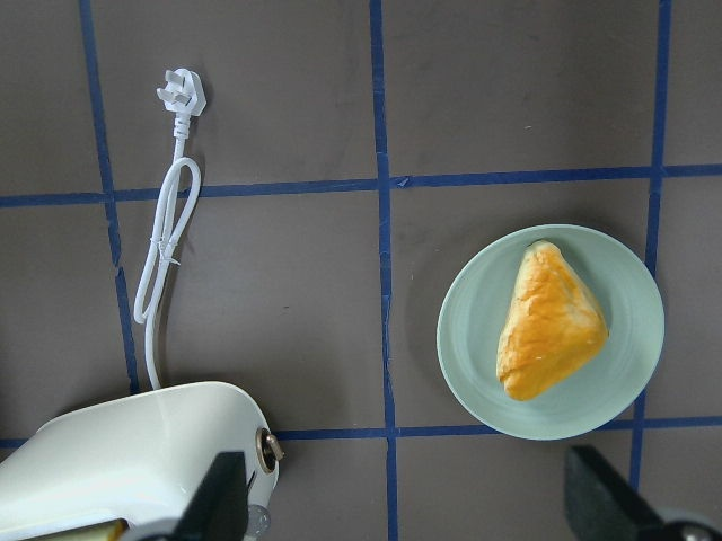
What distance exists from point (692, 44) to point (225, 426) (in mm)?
498

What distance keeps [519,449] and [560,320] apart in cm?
15.5

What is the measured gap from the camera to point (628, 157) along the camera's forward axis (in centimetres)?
44.8

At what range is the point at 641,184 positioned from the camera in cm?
45.2

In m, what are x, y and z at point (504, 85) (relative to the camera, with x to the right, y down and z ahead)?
(0.115, -0.153, 0.438)

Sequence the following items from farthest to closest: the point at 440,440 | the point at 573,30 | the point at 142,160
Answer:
the point at 440,440
the point at 142,160
the point at 573,30

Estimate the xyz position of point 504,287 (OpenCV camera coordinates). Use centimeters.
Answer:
(12.2, 1.9, 46.5)

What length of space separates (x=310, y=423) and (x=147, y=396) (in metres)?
0.153

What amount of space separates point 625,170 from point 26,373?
1.925 ft

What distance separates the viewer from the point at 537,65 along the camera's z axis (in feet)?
1.424

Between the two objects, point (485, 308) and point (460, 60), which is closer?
point (460, 60)

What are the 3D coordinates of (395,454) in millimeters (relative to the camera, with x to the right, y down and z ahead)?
(27, 184, 510)

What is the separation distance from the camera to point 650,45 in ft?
1.407

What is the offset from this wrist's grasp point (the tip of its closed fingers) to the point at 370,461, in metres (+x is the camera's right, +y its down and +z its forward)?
(-0.008, 0.132, 0.353)

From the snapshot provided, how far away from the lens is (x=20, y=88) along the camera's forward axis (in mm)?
446

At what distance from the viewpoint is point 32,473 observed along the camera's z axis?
380mm

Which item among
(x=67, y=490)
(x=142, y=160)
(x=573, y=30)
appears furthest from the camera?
(x=142, y=160)

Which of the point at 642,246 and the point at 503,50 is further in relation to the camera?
the point at 642,246

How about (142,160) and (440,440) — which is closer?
(142,160)

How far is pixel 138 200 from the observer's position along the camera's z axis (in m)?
0.466

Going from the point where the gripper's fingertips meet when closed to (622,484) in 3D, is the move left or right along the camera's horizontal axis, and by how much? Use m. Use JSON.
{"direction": "right", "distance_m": 0.049}

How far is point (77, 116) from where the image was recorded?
45.1cm

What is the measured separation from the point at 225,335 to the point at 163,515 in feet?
0.575

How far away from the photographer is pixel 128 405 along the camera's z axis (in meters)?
0.467

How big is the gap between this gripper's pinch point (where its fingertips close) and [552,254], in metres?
0.318

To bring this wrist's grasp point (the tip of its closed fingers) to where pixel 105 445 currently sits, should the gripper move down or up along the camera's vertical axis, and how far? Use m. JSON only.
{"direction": "down", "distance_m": 0.078}

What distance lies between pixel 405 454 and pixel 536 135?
32.2cm
